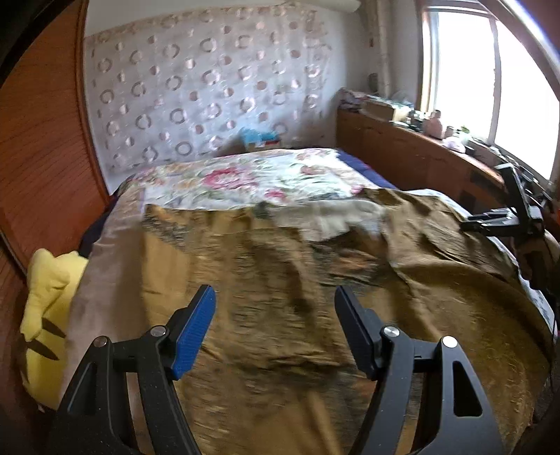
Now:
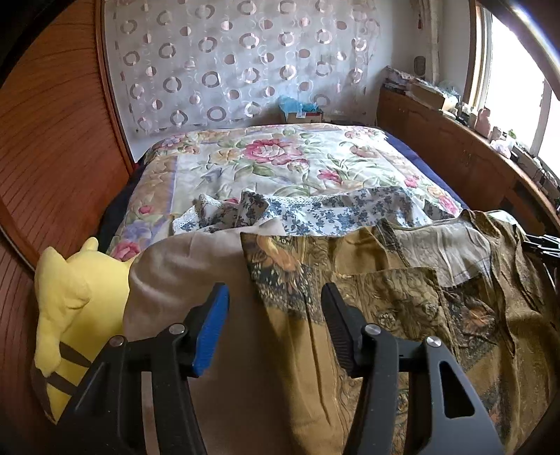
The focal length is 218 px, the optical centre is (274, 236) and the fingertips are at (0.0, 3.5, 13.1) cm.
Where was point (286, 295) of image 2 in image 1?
[159, 230]
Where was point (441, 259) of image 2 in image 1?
[315, 223]
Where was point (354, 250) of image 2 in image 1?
[230, 221]
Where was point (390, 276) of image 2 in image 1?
[252, 233]
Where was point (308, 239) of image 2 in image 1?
[192, 211]
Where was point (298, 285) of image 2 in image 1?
[172, 229]
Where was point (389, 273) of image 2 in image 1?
[251, 231]
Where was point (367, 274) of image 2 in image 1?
[235, 233]
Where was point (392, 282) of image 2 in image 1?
[252, 236]
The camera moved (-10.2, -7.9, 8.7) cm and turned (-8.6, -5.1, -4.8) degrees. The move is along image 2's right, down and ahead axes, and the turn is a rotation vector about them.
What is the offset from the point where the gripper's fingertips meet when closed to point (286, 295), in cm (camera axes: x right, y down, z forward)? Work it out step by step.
Same point in image 1: (159, 230)
Lens distortion: large, but it mostly cancels out here
Corrected for the turn = (159, 230) rotated by (8.6, 5.1, 4.8) degrees = (183, 189)
Disparity in y = 189 - 295 = -106 px
Pixels from centre = 189 - 236 = -47 px
Depth = (focal length * move down - pixels from centre * move ahead) / disparity = (218 * (-7.9) - (-47) * 8.7) / (-106) = (-1722.2 - (-408.9)) / (-106) = -1313.3 / (-106) = 12.4 cm
Right of the camera = (x - centre x) * depth / focal length = (286 - 274) * 12.4 / 218 = 0.7 cm
Down from the camera = (y - centre y) * depth / focal length = (295 - 236) * 12.4 / 218 = 3.4 cm
From the fingertips = (right, down, depth) - fingertips = (0.7, 3.4, 12.4) - (0.0, 3.5, 13.1) = (0.7, -0.1, -0.7) cm
Between the fingers? yes
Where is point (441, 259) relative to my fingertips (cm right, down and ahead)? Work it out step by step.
Same point in image 1: (315, 223)
Lens distortion: too large to triangulate
Depth by eye ≈ 18.4 cm
Right of the camera ≈ 18.3 cm
Down from the camera ≈ 2.6 cm
From the fingertips = (right, down, depth) - fingertips = (18.3, 2.6, 18.4) - (0.0, 3.5, 13.1) = (18.3, -0.9, 5.3) cm
Between the fingers? no
